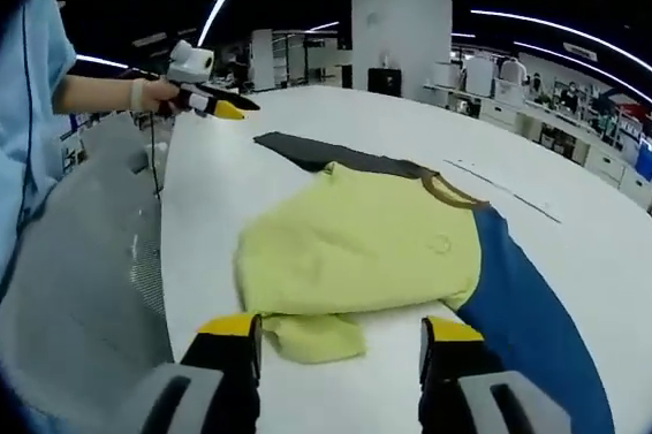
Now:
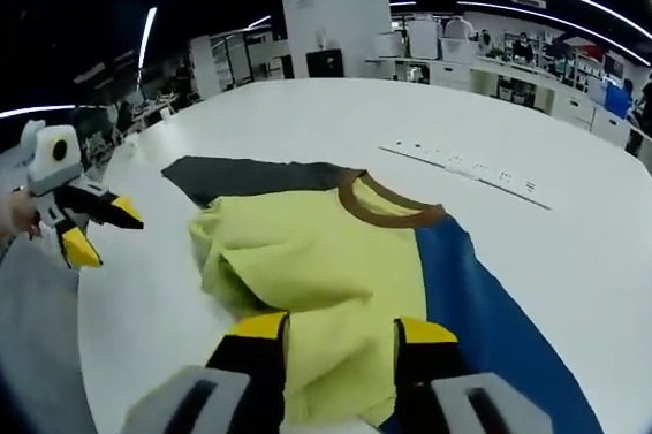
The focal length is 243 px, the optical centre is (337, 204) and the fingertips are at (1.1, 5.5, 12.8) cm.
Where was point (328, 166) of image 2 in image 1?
[412, 164]
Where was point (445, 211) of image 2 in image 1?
[491, 205]
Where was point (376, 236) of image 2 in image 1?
[448, 210]
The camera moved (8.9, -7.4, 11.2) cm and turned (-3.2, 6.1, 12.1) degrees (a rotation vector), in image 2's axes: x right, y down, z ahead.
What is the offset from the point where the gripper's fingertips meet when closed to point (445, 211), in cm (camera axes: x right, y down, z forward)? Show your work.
Match in image 1: (491, 205)
Lens distortion: too large to triangulate
Estimated depth ≈ 24.9 cm
Right of the camera ≈ 11.8 cm
Down from the camera ≈ 0.7 cm
From the fingertips = (right, down, depth) - fingertips = (11.8, 0.7, 24.9) - (1.1, 5.5, 12.8) = (10.7, -4.8, 12.1) cm
If I closed now, would that point be between the fingertips? no
